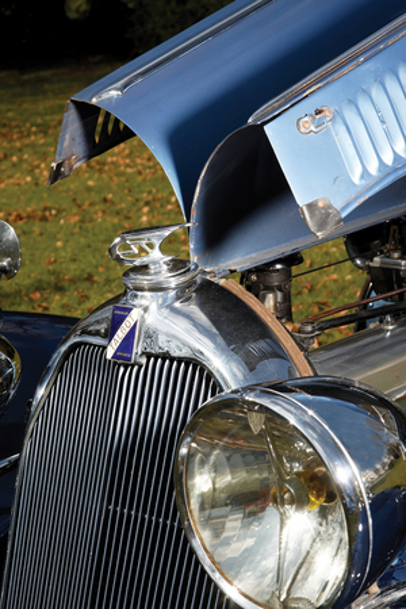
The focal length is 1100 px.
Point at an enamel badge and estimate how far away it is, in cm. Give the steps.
Location: (123, 333)
Endpoints: (121, 360), (126, 307)
Apparent size = √((126 − 121)² + (360 − 307)²) = 53 px
Physical size ≈ 6.2 cm
Depth = focal length × physical size ÷ apparent size = 1100 × 6.2 ÷ 53 = 128.7 cm
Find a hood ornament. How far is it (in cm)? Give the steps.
Location: (150, 260)
Endpoints: (113, 242), (192, 279)
Apparent size = √((192 − 113)² + (279 − 242)²) = 87 px
Physical size ≈ 10.4 cm
Depth = focal length × physical size ÷ apparent size = 1100 × 10.4 ÷ 87 = 131.5 cm
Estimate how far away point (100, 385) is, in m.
1.32
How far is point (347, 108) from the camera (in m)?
1.25
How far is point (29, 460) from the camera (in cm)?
140.8
